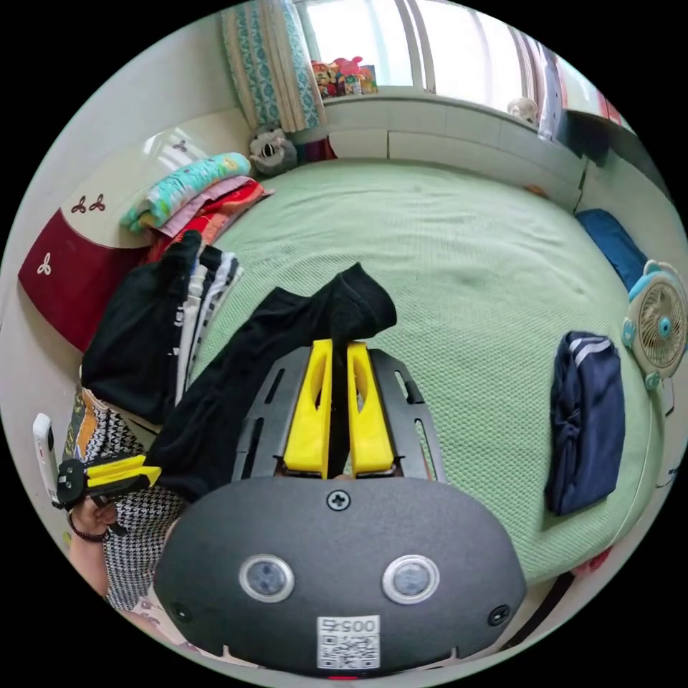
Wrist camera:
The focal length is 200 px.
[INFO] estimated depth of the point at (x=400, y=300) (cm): 34.6
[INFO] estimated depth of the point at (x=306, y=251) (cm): 45.0
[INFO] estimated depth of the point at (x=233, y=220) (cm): 66.9
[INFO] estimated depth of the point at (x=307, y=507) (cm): 4.3
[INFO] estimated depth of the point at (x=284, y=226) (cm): 56.0
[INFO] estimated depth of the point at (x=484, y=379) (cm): 26.0
